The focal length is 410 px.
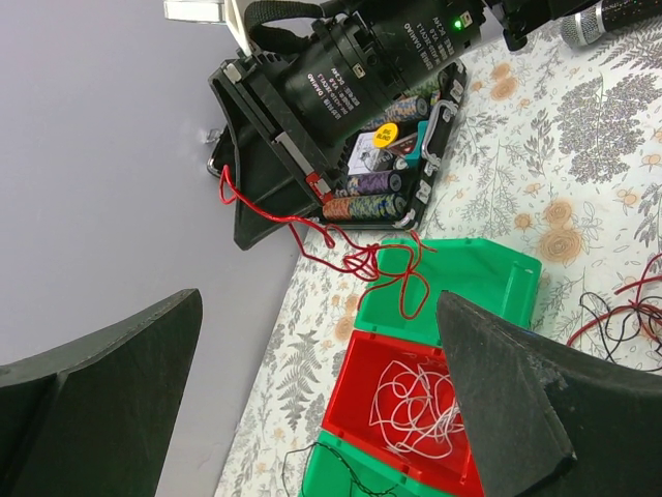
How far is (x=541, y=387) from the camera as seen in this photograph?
0.08m

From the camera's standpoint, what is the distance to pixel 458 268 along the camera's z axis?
49.6 cm

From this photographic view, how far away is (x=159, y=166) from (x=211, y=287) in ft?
0.69

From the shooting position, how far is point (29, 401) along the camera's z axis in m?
0.06

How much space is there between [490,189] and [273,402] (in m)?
0.47

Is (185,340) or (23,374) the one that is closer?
(23,374)

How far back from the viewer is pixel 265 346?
2.444ft

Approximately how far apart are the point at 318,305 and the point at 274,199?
1.413 ft

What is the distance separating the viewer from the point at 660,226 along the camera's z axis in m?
0.38

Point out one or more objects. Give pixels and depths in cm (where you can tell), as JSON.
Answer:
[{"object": "yellow disc", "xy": [386, 133], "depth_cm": 70.6}, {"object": "dark strand", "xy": [353, 475]}, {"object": "whitish cable", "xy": [448, 420]}, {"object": "green bin", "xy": [486, 280], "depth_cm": 48.2}]

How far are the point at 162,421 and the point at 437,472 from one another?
0.34 m

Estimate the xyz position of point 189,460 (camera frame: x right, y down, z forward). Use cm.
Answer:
(-21.3, 33.3, 64.5)

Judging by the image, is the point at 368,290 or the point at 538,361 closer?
the point at 538,361

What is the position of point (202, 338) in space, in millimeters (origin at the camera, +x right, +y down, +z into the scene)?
(-198, 140, 663)

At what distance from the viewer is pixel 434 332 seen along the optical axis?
1.642ft

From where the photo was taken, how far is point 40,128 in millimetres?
530

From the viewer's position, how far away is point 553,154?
0.49m

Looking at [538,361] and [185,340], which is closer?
[538,361]
